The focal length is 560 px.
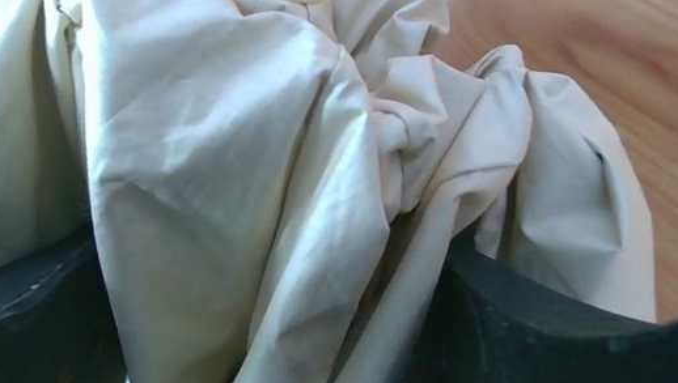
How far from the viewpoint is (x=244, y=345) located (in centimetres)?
9.5

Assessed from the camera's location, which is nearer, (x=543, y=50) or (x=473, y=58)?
(x=543, y=50)

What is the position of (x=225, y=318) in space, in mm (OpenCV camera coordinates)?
(-18, 20, 91)

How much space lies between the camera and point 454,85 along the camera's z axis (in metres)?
0.105

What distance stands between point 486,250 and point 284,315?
44 mm

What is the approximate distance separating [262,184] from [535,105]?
5.7cm

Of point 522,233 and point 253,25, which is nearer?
point 253,25

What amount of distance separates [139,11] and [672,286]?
0.182 m

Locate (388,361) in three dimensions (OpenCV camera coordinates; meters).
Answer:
(0.007, 0.026, 0.090)

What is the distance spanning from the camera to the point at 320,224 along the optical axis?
0.080 metres

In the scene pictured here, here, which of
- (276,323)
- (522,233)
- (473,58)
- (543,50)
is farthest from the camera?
(473,58)

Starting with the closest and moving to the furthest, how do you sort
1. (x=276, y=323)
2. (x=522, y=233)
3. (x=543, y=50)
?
1. (x=276, y=323)
2. (x=522, y=233)
3. (x=543, y=50)

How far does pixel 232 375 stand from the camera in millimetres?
97

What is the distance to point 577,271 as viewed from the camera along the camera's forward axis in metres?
0.102

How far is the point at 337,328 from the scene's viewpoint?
84 mm

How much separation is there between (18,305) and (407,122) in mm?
64

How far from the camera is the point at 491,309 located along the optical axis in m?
0.078

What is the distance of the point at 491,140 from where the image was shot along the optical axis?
0.327ft

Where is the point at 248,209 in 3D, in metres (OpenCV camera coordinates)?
(-0.014, 0.003, 0.084)

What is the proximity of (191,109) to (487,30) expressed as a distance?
0.181m

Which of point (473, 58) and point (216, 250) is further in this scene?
point (473, 58)

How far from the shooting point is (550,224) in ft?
0.344

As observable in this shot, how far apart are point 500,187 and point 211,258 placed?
5.0 cm
